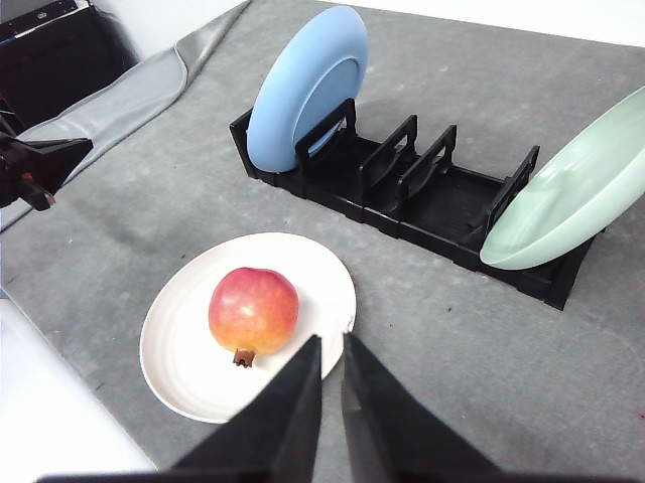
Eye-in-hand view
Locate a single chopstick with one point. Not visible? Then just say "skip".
skip
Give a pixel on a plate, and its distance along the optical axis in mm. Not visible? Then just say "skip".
(311, 264), 465 millimetres
